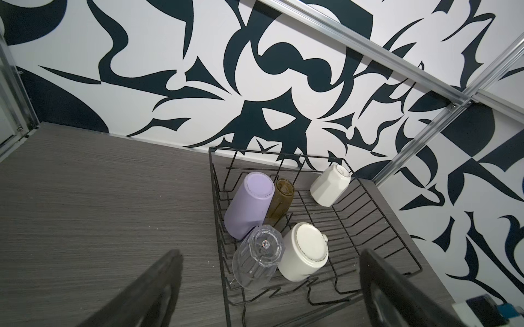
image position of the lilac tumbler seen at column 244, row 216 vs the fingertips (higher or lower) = Higher
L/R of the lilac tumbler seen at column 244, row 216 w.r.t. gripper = Left
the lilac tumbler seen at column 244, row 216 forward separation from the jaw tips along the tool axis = 207 mm
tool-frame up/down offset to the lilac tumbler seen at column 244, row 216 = Down 167 mm
